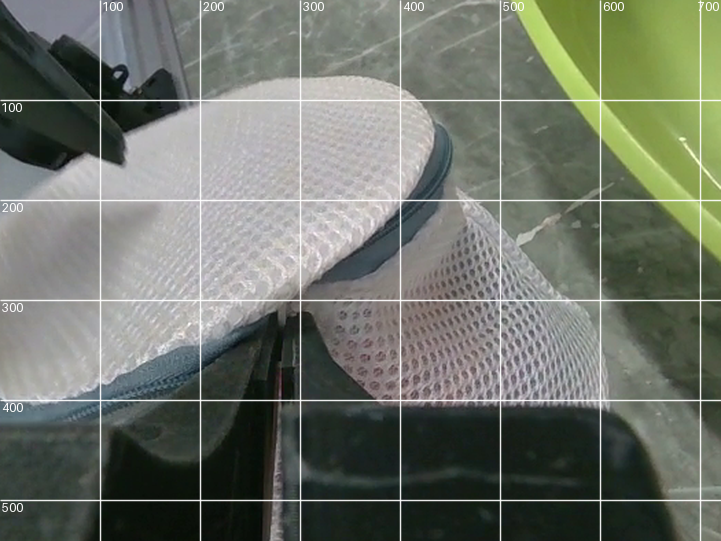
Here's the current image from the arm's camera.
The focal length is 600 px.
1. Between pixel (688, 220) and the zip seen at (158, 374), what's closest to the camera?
I'd say the zip seen at (158, 374).
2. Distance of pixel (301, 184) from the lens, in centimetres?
Pixel (301, 184) sits about 15.1cm away.
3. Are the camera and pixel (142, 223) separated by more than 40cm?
no
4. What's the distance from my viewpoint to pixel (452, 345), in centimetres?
I'd estimate 16.2cm.
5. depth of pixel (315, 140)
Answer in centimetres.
That's 16.8cm.
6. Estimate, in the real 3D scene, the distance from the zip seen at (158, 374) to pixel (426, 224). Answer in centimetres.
About 7.4cm.
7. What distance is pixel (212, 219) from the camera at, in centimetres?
Maybe 15.0cm.
